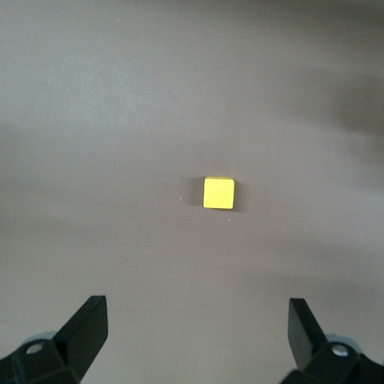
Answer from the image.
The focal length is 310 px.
up-down alignment to the block at (220, 193), tool frame ... up 1.7 cm
the block at (220, 193) lateral position vs fingertips ... right 1.3 cm
the block at (220, 193) approach depth from fingertips ... 36.2 cm
